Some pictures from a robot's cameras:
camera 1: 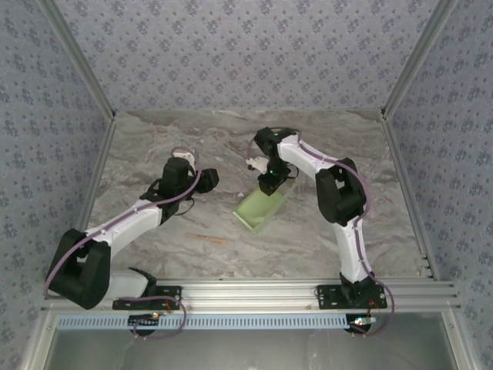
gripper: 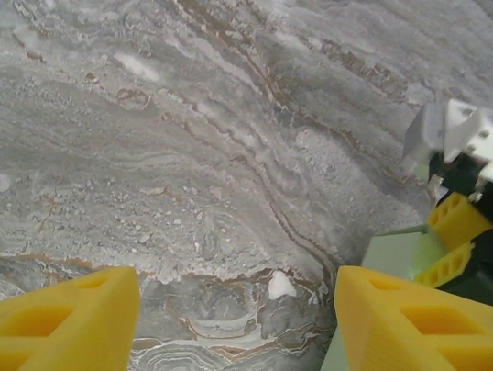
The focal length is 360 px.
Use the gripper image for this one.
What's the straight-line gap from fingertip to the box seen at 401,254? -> Approximately 7.8 inches.
